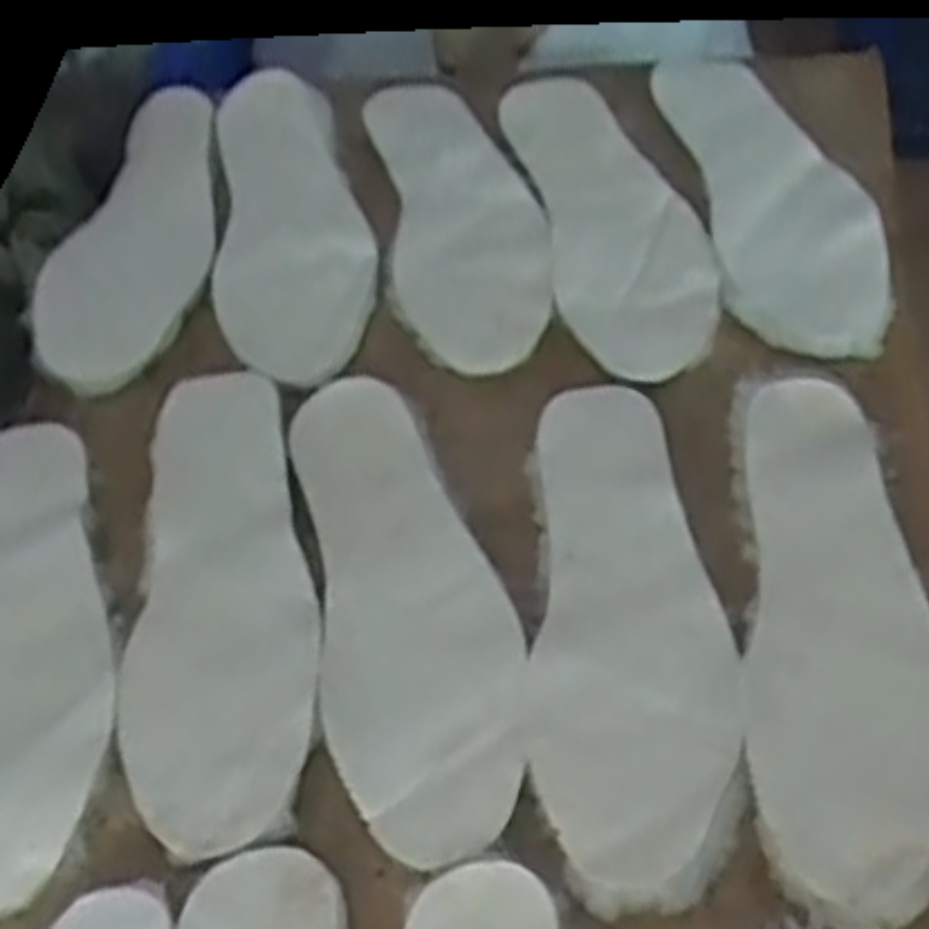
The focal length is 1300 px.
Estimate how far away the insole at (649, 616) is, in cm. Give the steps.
Opposite edges: (636, 389), (636, 909)
Physical size ≈ 23.3 cm
Size in pixels = 909 − 389 = 520 px
Distance = focal length × physical size / size in pixels = 1300 × 23.3 / 520 = 58.2 cm
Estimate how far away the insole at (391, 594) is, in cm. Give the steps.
Opposite edges: (372, 377), (431, 870)
Physical size ≈ 22.8 cm
Size in pixels = √((431 − 372)² + (870 − 377)²) = 497 px
Distance = focal length × physical size / size in pixels = 1300 × 22.8 / 497 = 59.6 cm
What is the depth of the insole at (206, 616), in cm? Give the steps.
Opposite edges: (242, 371), (203, 861)
Physical size ≈ 22.9 cm
Size in pixels = √((242 − 203)² + (861 − 371)²) = 492 px
Distance = focal length × physical size / size in pixels = 1300 × 22.9 / 492 = 60.5 cm
